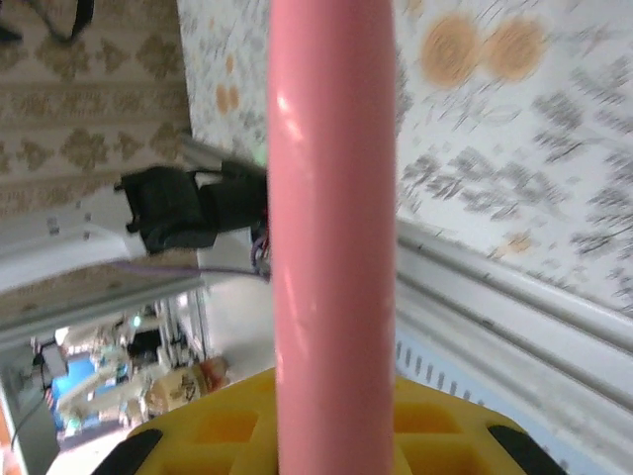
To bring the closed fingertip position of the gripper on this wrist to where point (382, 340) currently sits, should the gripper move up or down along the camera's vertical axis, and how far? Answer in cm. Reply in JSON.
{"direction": "up", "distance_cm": 2.3}

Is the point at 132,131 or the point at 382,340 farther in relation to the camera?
the point at 132,131

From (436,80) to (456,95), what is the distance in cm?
1.8

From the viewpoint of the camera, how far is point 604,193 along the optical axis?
0.576 ft

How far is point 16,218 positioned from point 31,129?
0.318 meters

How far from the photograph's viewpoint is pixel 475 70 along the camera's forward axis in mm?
214

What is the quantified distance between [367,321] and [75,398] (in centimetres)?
137.6

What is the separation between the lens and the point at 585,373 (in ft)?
0.659

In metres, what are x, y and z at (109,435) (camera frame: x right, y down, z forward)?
(-1.858, 1.756, 3.375)

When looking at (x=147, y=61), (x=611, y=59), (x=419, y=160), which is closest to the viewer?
(x=611, y=59)

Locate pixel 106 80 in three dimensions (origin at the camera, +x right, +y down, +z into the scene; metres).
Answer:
(-0.342, -0.251, 0.614)

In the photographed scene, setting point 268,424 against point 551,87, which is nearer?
point 268,424

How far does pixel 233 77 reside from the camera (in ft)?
1.538

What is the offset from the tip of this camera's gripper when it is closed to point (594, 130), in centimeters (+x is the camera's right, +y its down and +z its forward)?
(12.4, -8.4, 8.0)

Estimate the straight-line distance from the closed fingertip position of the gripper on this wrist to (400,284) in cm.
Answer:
22.2

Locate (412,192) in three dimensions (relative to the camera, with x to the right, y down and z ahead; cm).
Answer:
(6.6, -3.1, 27.2)

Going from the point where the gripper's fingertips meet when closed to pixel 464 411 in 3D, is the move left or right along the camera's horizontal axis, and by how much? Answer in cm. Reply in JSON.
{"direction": "right", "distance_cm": 2.4}

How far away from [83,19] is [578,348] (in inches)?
12.60

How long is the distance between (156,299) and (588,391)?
723mm

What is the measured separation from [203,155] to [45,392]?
0.683 meters

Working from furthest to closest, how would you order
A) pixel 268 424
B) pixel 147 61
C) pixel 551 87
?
1. pixel 147 61
2. pixel 551 87
3. pixel 268 424

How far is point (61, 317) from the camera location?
663mm

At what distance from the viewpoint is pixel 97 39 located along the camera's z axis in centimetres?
59.0

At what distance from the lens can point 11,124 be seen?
56.3cm

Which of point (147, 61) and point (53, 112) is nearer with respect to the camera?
point (53, 112)

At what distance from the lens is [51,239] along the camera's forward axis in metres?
0.341

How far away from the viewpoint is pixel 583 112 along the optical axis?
175 mm
